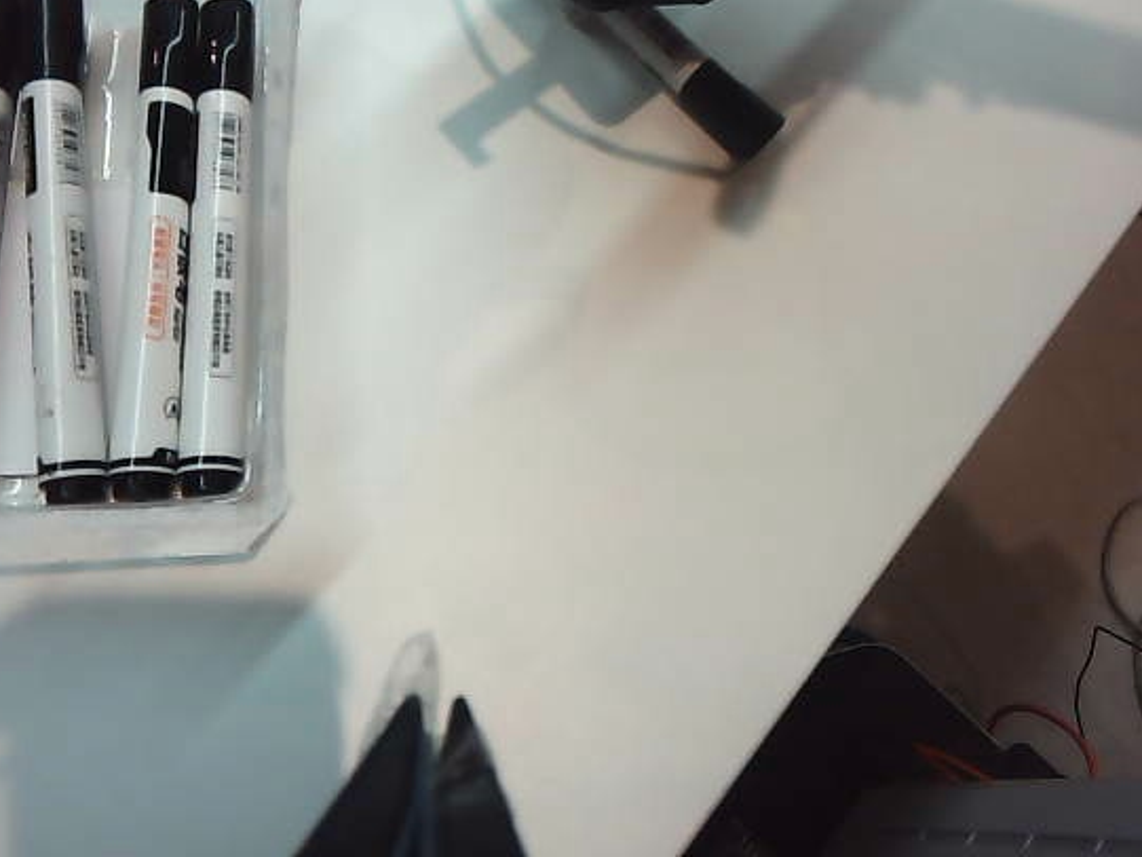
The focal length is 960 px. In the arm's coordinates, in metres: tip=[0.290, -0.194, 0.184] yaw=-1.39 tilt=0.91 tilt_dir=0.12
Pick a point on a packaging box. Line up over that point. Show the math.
Packaging box: pixel (267, 226)
Spot straight below the gripper: (426, 748)
Offset right in the image ≈ -0.051 m
Offset up in the image ≈ 0.127 m
Image right, in the arm's axes = (cos(yaw), sin(yaw)) = (cos(-1.39), sin(-1.39)) = (0.180, -0.984)
Image up, in the arm's axes = (-sin(yaw), cos(yaw)) = (0.984, 0.180)
Move = offset right · image right + offset up · image up = -0.051 · (0.180, -0.984) + 0.127 · (0.984, 0.180) = (0.116, 0.073) m
Goal = tip + move = (0.290, -0.194) + (0.116, 0.073) = (0.406, -0.121) m
Length of the move = √(0.116² + 0.073²) = 0.137 m
Lined up before the move (within 0.02 m)? 0.137 ≥ 0.02, so no
